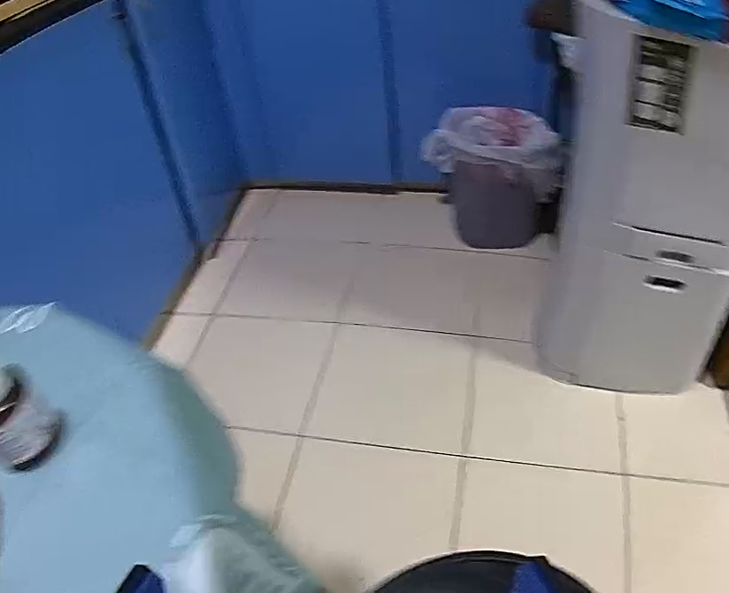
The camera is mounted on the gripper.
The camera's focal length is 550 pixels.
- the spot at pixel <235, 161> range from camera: 1547 millimeters
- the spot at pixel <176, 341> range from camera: 1190 millimeters
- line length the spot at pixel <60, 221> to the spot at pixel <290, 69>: 766 millimeters
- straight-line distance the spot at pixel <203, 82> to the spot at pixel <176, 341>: 675 millimeters
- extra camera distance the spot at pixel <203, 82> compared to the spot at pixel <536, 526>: 502 millimeters
